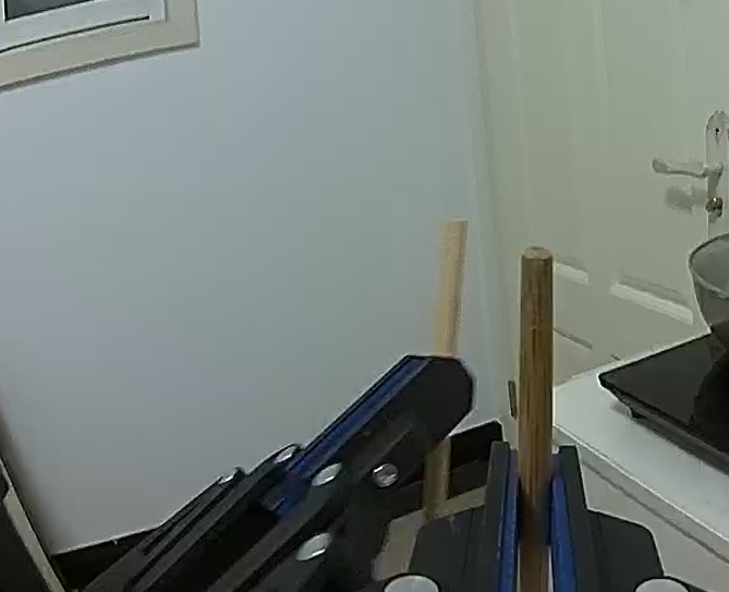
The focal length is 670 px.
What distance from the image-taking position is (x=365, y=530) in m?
0.130

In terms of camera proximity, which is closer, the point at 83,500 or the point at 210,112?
the point at 210,112

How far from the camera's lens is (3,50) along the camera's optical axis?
4.663 ft

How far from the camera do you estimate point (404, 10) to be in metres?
1.581

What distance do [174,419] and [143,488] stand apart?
225 millimetres

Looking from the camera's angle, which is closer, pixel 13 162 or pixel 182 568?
pixel 182 568

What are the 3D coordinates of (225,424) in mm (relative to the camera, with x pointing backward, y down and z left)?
(-1712, 326, 371)

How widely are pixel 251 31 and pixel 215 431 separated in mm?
987

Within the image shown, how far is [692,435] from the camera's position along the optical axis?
49.5 cm

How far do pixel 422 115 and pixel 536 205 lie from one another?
392 millimetres

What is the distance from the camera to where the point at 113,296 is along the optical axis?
156.4 centimetres

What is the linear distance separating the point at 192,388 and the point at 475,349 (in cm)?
77.6

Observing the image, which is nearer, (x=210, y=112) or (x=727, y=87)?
(x=727, y=87)

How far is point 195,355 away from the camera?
165.0 centimetres

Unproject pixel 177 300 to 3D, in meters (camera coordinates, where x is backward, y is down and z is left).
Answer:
(-1.608, 0.010, 0.461)

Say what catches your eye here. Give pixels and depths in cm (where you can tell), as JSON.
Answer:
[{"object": "white door", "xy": [619, 24], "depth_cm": 107.1}, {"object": "darker wooden chopstick", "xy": [534, 351]}]

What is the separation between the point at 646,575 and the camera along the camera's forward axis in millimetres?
80

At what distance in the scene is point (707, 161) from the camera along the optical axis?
0.933 metres
